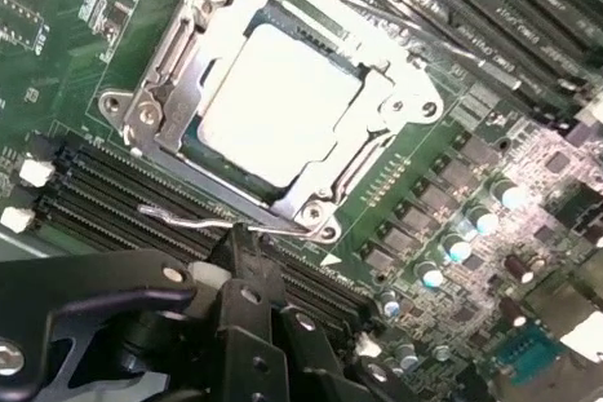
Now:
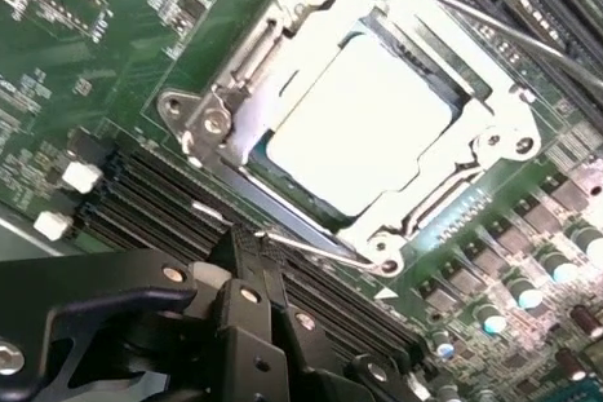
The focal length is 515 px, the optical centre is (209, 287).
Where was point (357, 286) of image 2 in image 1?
[302, 255]
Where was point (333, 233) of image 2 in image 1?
[270, 205]
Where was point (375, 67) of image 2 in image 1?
[279, 51]
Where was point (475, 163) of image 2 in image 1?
[386, 129]
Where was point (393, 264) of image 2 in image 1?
[331, 231]
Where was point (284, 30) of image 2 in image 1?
[196, 27]
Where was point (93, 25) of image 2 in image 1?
[34, 40]
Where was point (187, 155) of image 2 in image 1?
[129, 146]
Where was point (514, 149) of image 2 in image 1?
[420, 113]
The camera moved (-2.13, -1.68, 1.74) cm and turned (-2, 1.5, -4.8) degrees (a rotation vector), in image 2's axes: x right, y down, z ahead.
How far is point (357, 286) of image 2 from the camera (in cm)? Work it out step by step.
Match in image 1: (302, 255)
Lens distortion: small
Corrected for the turn = (302, 255) rotated by (2, -1.5, 4.8) degrees = (291, 244)
Shift in x = 291 - 357 = -66 px
Pixels from centre = 291 - 209 = 82 px
Depth = (focal length * move right - pixels from centre * move ahead) / shift = (515 * (-2.13) - 82 * 1.74) / (-66) = (-1096.95 - 142.68) / (-66) = -1239.63 / (-66) = 18.8 cm
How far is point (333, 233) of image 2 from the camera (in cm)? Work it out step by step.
Match in image 1: (270, 205)
Lens distortion: small
Corrected for the turn = (270, 205) rotated by (2, -1.5, 4.8) degrees = (264, 192)
Shift in x = 264 - 333 = -69 px
Pixels from centre = 264 - 209 = 55 px
Depth = (focal length * move right - pixels from centre * move ahead) / shift = (515 * (-2.13) - 55 * 1.74) / (-69) = (-1096.95 - 95.7) / (-69) = -1192.65 / (-69) = 17.3 cm
